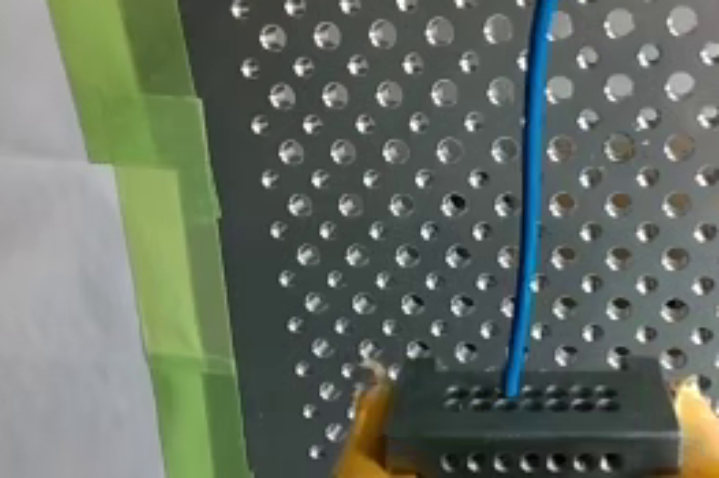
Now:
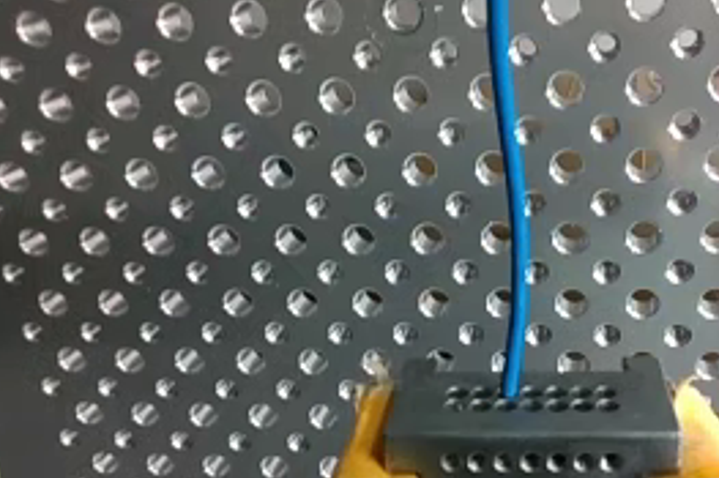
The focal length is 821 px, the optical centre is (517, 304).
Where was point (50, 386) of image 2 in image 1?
[298, 408]
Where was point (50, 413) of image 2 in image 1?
[297, 429]
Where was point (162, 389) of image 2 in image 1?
hidden
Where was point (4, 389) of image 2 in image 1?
[263, 411]
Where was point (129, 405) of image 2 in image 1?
hidden
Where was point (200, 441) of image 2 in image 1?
hidden
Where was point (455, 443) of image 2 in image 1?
moved
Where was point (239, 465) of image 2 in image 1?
out of view
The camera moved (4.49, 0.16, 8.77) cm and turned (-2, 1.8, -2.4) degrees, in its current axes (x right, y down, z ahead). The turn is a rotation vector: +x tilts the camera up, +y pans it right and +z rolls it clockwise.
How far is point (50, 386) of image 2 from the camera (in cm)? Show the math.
In image 1: (298, 408)
Lens distortion: small
Without the rotation = (298, 408) rotated by (2, -1.8, 2.4) degrees = (267, 370)
Shift in x = 267 - 50 = 217 px
Pixels from centre = 267 - 517 = -250 px
Depth = (focal length × move right - pixels from centre × move ahead) / shift = (821 × 4.49 - (-250) × 8.77) / 217 = (3686.29 - (-2192.5)) / 217 = 5878.79 / 217 = 27.1 cm
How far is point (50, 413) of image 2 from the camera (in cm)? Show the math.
In image 1: (297, 429)
Lens distortion: small
Without the rotation = (297, 429) rotated by (2, -1.8, 2.4) degrees = (266, 391)
Shift in x = 266 - 50 = 216 px
Pixels from centre = 266 - 517 = -251 px
Depth = (focal length × move right - pixels from centre × move ahead) / shift = (821 × 4.49 - (-251) × 8.77) / 216 = (3686.29 - (-2201.27)) / 216 = 5887.56 / 216 = 27.3 cm
